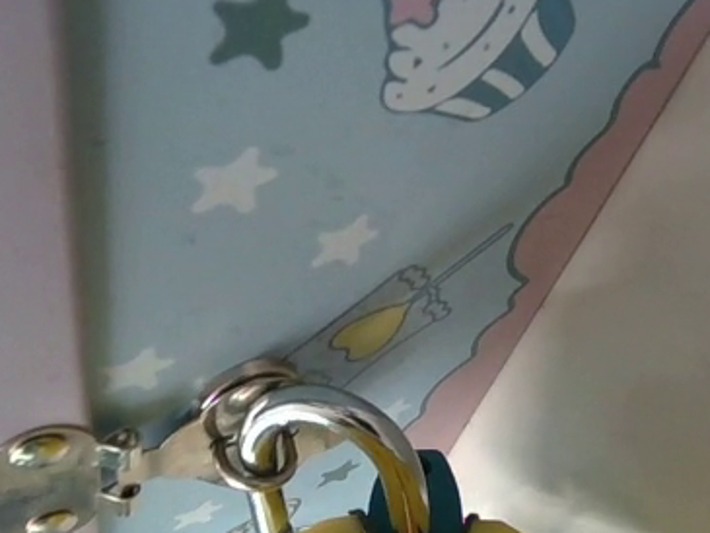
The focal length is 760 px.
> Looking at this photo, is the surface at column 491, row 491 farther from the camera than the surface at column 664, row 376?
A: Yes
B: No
A
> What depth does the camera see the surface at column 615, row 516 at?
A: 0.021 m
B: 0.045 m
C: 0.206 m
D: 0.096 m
D
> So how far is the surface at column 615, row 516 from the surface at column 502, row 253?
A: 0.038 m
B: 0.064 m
A
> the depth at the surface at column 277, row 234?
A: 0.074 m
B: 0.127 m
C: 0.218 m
A
